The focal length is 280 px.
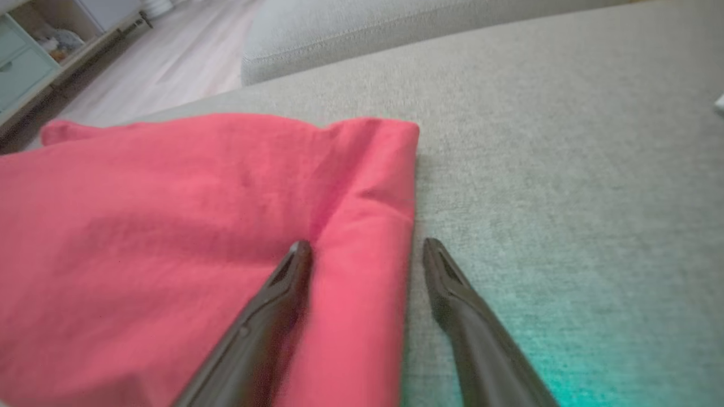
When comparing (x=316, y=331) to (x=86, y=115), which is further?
(x=86, y=115)

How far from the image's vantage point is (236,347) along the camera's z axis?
0.214ft

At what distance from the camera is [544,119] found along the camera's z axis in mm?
125

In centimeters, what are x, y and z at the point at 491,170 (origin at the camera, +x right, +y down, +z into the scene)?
(5.3, -2.3, 11.4)

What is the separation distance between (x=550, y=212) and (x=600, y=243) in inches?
0.70

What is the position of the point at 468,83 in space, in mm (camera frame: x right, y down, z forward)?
(60, -81, 157)

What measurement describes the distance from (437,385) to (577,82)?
0.159 m

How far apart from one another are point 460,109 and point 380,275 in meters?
0.106

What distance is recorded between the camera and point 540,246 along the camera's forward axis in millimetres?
92

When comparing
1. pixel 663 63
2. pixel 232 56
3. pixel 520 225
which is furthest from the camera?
pixel 232 56

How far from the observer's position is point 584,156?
10.9 cm

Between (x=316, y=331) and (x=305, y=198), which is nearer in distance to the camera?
(x=316, y=331)

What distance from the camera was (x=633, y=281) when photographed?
0.080 metres

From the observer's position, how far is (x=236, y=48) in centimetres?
137.1

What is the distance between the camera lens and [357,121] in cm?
11.7

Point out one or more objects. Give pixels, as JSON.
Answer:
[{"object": "garment", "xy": [169, 226]}]

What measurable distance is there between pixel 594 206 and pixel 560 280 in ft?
0.108

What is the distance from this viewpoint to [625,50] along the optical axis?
149mm
